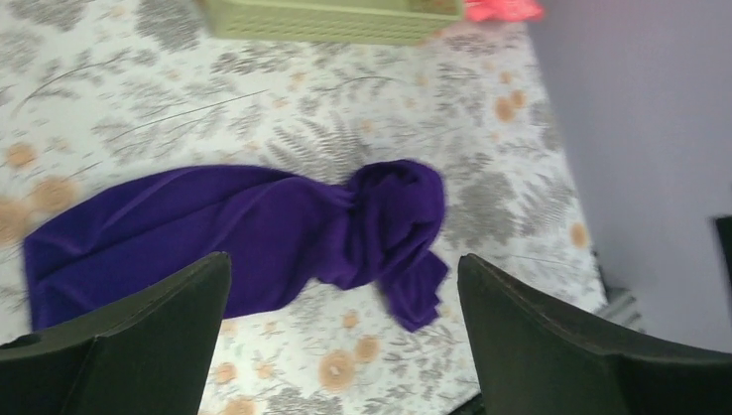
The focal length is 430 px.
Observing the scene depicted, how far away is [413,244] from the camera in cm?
47.5

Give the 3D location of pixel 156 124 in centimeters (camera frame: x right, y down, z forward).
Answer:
(-19.5, -7.7, 38.7)

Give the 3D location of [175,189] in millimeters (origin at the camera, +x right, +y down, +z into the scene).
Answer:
(-174, -17, 381)

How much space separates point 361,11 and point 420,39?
0.460 feet

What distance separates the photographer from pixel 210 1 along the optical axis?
394 mm

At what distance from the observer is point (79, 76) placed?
1.176 ft

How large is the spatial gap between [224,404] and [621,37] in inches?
28.93

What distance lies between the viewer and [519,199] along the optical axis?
64.0 cm

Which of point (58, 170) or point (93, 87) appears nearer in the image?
point (58, 170)

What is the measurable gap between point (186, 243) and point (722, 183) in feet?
2.309

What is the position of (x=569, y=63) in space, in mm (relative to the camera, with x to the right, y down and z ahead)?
(345, -244, 730)

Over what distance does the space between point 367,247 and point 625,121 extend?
504 millimetres

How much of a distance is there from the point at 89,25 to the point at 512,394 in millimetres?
440

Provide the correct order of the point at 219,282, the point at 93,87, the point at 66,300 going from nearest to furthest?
the point at 219,282
the point at 66,300
the point at 93,87

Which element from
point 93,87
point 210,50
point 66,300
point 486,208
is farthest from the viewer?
point 486,208

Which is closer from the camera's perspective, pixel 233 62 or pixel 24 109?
pixel 24 109

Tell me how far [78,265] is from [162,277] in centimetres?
6.4

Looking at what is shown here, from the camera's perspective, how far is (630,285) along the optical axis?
74.6 centimetres

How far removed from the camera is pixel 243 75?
43.9 cm

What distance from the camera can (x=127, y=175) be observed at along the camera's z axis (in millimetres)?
369

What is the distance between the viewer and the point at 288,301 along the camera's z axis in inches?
16.39

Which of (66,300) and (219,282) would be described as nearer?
(219,282)

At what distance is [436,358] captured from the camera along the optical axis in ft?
1.701
